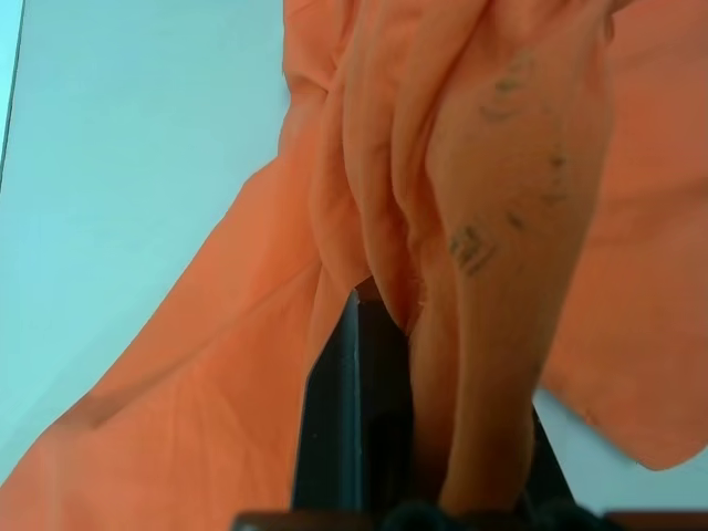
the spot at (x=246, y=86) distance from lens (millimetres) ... 217
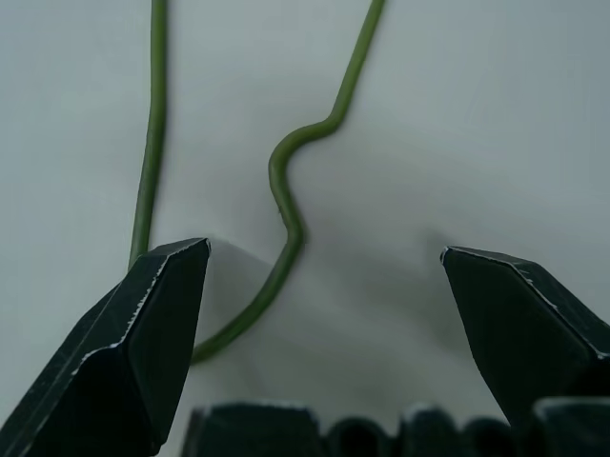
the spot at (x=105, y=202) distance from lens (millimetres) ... 109
